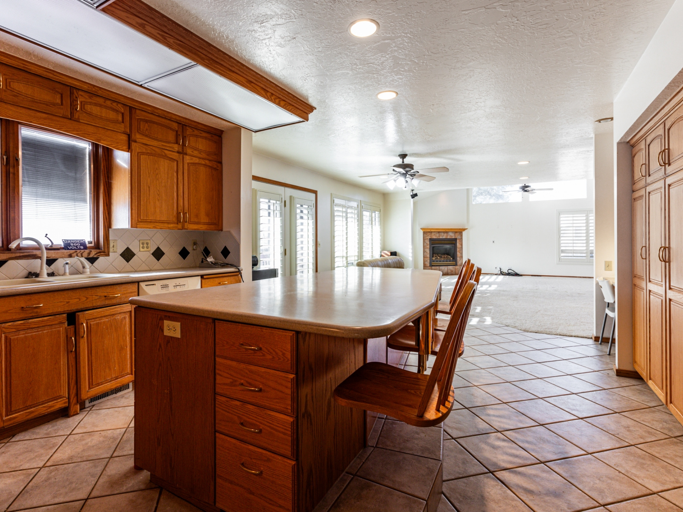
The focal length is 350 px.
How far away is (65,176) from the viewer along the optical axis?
2682 mm

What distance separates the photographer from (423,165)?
222 inches

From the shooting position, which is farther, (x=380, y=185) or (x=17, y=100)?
(x=380, y=185)

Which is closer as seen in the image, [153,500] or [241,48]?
[153,500]

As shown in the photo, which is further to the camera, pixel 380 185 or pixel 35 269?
pixel 380 185

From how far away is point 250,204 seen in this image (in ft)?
12.2

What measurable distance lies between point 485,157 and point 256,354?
16.1 ft

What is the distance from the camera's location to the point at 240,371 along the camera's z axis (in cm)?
128

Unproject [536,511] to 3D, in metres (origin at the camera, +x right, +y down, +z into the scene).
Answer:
(0.79, 1.04, 1.47)

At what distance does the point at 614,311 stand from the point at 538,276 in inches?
288

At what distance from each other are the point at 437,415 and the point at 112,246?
9.87 feet

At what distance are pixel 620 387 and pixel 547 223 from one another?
26.9 ft

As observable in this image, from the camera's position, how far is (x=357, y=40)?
2.13 m

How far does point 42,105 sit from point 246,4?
1586mm

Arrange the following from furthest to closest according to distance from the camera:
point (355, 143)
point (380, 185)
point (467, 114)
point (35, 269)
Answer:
point (380, 185) → point (355, 143) → point (467, 114) → point (35, 269)

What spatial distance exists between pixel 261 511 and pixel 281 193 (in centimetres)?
449

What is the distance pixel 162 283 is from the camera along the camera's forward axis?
2.76m

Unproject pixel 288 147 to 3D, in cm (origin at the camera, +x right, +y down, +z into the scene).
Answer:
(-68, -139, 451)

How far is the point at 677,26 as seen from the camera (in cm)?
181

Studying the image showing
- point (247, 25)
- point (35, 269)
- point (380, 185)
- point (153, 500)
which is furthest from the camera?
point (380, 185)

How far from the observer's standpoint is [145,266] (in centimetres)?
327

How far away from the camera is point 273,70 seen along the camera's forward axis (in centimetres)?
247

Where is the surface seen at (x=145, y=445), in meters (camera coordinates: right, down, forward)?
(-0.87, 0.85, 1.55)
